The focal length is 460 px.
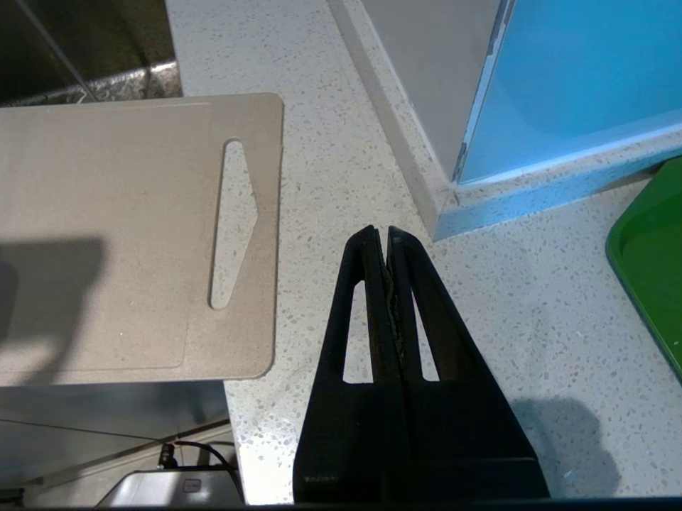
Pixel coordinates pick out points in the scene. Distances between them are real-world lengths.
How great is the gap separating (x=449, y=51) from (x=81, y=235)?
0.318 metres

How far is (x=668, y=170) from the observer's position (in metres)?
0.341

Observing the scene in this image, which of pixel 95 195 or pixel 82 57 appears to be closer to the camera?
pixel 95 195

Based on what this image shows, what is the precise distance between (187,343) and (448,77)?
25.1 cm

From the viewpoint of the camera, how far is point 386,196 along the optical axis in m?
0.377

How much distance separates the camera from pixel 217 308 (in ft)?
1.116

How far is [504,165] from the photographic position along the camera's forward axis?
1.016 feet

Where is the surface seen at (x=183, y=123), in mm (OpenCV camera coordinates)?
(-145, -122, 420)

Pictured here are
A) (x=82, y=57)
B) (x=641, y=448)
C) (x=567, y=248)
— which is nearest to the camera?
(x=641, y=448)

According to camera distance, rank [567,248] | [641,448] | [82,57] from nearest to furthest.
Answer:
[641,448]
[567,248]
[82,57]

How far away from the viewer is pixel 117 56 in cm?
75.4

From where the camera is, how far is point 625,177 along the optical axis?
354 mm

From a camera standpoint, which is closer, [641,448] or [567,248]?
[641,448]

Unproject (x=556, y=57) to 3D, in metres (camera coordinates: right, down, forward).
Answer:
(0.106, -0.098, 0.224)

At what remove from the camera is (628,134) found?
31.4cm

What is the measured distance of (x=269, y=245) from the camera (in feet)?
1.183

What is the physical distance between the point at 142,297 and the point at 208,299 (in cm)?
5.2

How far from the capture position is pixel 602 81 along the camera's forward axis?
0.823ft

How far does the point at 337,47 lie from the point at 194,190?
0.699ft

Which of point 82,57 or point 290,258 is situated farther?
point 82,57

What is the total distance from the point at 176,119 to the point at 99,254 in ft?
0.471

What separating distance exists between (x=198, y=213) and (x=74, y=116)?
0.178 meters

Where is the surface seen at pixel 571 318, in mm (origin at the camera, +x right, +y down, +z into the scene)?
(164, 45, 324)
